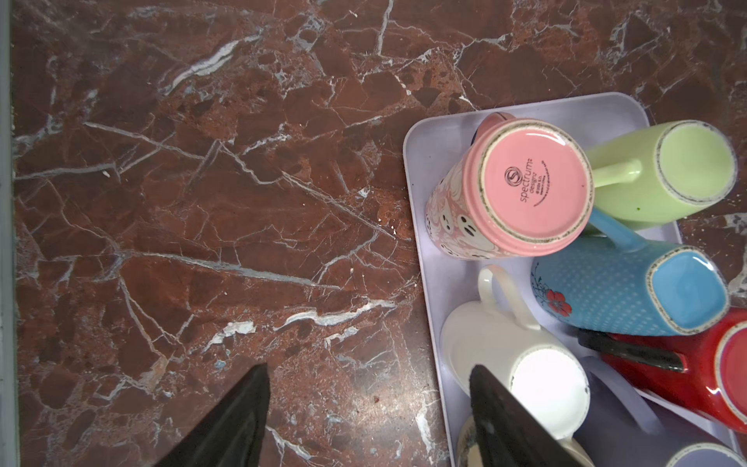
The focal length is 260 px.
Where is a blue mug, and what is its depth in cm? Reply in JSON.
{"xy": [621, 283], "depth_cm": 18.7}
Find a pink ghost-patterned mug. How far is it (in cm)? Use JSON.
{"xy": [512, 201], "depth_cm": 16.7}
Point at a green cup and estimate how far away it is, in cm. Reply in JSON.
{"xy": [665, 171], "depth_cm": 18.3}
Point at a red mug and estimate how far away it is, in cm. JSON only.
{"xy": [667, 367], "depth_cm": 19.8}
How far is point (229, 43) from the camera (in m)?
0.30
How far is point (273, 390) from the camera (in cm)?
26.2
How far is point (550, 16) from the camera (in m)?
0.31
